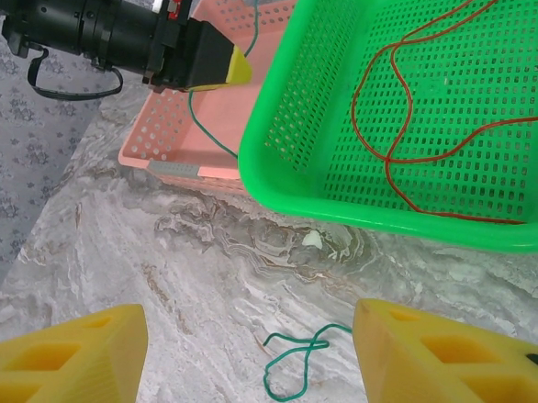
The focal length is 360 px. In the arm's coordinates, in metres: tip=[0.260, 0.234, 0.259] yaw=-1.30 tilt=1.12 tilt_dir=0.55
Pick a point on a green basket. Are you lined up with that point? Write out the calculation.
Green basket: pixel (304, 163)
Where the gripper would land if it went straight down: (409, 386)
Error right in the image ≈ -0.050 m
Error up in the image ≈ 0.212 m
Image right, in the arm's axes = (cos(yaw), sin(yaw)) = (cos(-1.30), sin(-1.30)) = (0.267, -0.964)
Image up, in the arm's axes = (-sin(yaw), cos(yaw)) = (0.964, 0.267)
Move = error right × image right + error up × image up = -0.050 × (0.267, -0.964) + 0.212 × (0.964, 0.267) = (0.191, 0.105) m
Target = tip + move = (0.260, 0.234) + (0.191, 0.105) = (0.451, 0.339) m
Length of the move = √(0.191² + 0.105²) = 0.218 m
Lined up (within 0.02 m)? 0.218 ≥ 0.02, so no
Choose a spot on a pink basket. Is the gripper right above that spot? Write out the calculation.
Pink basket: pixel (165, 145)
Where the gripper would land if it went straight down: (409, 386)
Error right in the image ≈ -0.236 m
Error up in the image ≈ 0.303 m
Image right, in the arm's axes = (cos(yaw), sin(yaw)) = (cos(-1.30), sin(-1.30)) = (0.267, -0.964)
Image up, in the arm's axes = (-sin(yaw), cos(yaw)) = (0.964, 0.267)
Move = error right × image right + error up × image up = -0.236 × (0.267, -0.964) + 0.303 × (0.964, 0.267) = (0.229, 0.308) m
Target = tip + move = (0.260, 0.234) + (0.229, 0.308) = (0.489, 0.542) m
Length of the move = √(0.229² + 0.308²) = 0.384 m
Lined up (within 0.02 m)? 0.384 ≥ 0.02, so no
